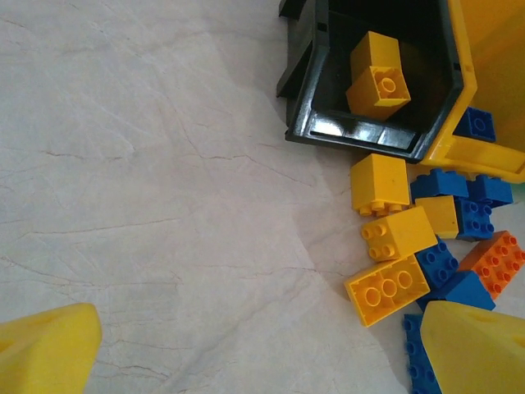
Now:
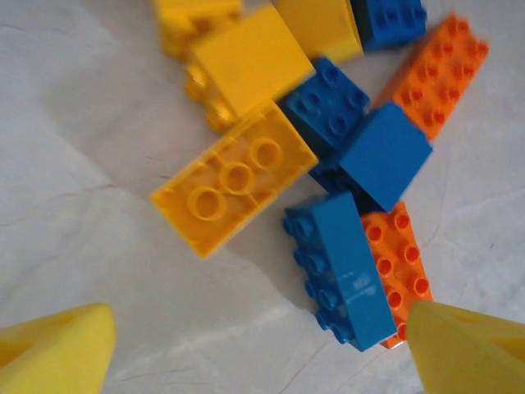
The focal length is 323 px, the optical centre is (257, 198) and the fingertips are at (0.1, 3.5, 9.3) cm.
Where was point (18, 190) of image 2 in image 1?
[272, 258]
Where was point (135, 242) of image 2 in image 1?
[319, 306]
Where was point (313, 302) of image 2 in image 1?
[409, 381]
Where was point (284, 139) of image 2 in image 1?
[414, 274]
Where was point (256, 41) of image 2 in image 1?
[413, 221]
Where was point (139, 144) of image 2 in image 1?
[332, 252]
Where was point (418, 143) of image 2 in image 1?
[487, 299]
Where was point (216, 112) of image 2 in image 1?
[387, 250]
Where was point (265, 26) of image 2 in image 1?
[417, 215]
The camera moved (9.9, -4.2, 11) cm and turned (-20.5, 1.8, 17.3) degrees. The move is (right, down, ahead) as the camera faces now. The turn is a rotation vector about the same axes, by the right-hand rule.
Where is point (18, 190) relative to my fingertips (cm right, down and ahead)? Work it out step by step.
Match in image 1: (272, 258)
Lens distortion: small
With the camera's turn undone = (272, 258) rotated by (20.5, -1.8, -17.3) degrees = (262, 137)
Disparity in x = 262 - 18 = 244 px
Pixels from centre = 262 - 257 = 5 px
Depth = (focal length * move right - pixels from centre * move ahead) / disparity = (323 * 9.9 - 5 * 11) / 244 = (3197.7 - 55) / 244 = 3142.7 / 244 = 12.9 cm
Right of the camera: about -9.7 cm
Down from the camera: about -0.3 cm
Offset = (right, down, depth) - fingertips = (-9.7, -0.3, 12.9) - (0.1, 3.5, 9.3) = (-9.8, -3.8, 3.6) cm
If I closed now, would that point be between the fingertips? no
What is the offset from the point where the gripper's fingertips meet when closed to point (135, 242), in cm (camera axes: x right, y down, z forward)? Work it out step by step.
Match in image 1: (319, 306)
Lens distortion: small
With the camera's turn undone = (319, 306) rotated by (20.5, -1.8, -17.3) degrees = (317, 168)
Disparity in x = 317 - 135 = 182 px
Pixels from centre = 317 - 257 = 60 px
Depth = (focal length * move right - pixels from centre * move ahead) / disparity = (323 * 9.9 - 60 * 11) / 182 = (3197.7 - 660) / 182 = 2537.7 / 182 = 13.9 cm
Right of the camera = (x - centre x) * depth / focal length = (135 - 257) * 13.9 / 323 = -5.3 cm
Down from the camera = (y - centre y) * depth / focal length = (242 - 198) * 13.9 / 323 = 1.9 cm
Offset = (right, down, depth) - fingertips = (-5.3, 1.9, 13.9) - (0.1, 3.5, 9.3) = (-5.4, -1.6, 4.6) cm
If I closed now, would that point be between the fingertips? no
